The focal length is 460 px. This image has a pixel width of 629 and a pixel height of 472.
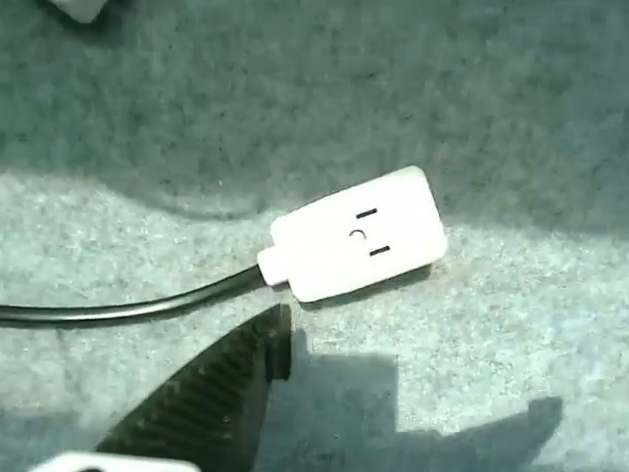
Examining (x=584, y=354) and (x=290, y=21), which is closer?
(x=290, y=21)

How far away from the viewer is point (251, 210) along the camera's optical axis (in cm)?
15.1

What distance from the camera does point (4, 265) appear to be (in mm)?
148

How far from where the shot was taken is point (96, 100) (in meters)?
0.144

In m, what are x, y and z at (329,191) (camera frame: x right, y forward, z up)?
(0.005, 0.152, 0.015)

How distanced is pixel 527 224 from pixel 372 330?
2.58 inches

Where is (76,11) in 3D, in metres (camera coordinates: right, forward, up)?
(-0.069, 0.135, 0.065)

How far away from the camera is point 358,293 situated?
0.517 ft

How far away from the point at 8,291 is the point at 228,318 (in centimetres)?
7.0

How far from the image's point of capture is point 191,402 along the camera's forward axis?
9.1cm

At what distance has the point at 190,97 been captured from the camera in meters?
0.146

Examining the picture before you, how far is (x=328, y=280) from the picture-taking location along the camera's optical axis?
0.144 m

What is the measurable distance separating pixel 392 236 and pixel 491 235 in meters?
0.040

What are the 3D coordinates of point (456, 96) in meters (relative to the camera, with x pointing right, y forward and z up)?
(0.047, 0.153, 0.046)

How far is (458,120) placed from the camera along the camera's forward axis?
0.505 feet

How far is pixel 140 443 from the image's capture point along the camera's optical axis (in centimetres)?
8.0

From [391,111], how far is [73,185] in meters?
0.104

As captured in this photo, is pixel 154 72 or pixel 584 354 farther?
pixel 584 354

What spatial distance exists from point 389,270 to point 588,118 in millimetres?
88
